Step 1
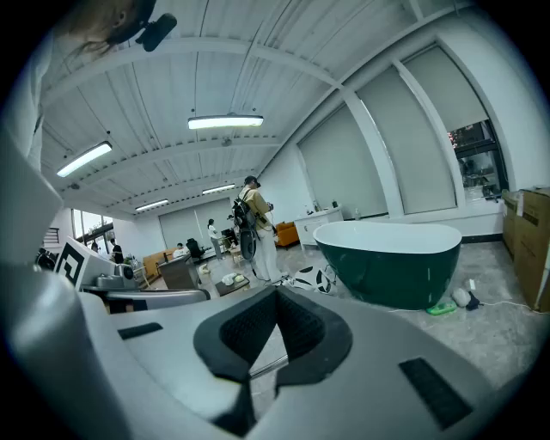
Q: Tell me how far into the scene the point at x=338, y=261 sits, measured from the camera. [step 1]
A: 1.00 m
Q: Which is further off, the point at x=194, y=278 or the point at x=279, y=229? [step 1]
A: The point at x=279, y=229
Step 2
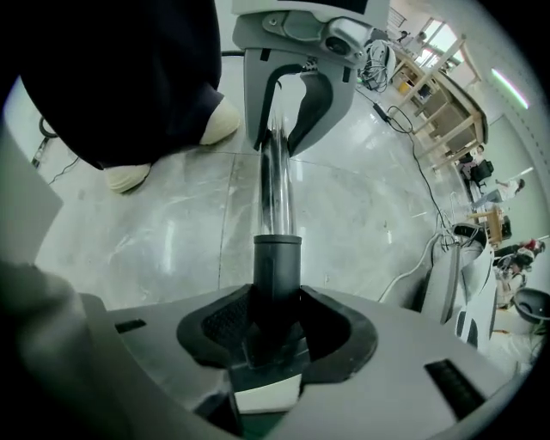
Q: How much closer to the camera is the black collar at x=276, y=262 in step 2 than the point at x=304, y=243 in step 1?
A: 2.83 m
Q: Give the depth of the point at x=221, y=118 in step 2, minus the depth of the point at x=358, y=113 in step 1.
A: -1.33 m
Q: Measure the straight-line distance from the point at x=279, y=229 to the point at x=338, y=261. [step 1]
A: 2.69 m
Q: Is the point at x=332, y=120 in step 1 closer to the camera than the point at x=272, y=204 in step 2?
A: Nope
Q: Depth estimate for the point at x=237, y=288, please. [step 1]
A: 1.14 m
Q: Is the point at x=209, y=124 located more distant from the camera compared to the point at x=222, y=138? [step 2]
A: Nope
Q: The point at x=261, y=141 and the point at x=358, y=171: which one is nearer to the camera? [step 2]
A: The point at x=261, y=141
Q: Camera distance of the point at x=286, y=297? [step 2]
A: 0.10 m
